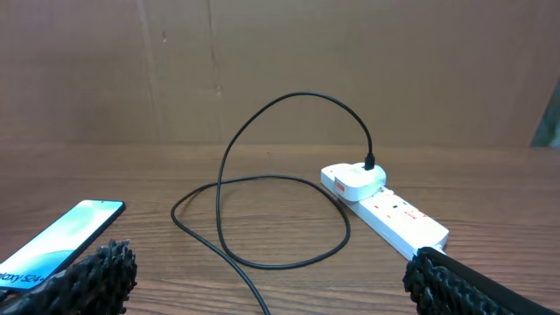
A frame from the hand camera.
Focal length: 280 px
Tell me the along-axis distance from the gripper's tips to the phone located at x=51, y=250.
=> That'd be 0.190 m.
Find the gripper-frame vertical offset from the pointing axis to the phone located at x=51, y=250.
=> It's 0.176 m down in the gripper's frame.
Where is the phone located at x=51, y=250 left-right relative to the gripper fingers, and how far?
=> Looks like 0.277 m left.
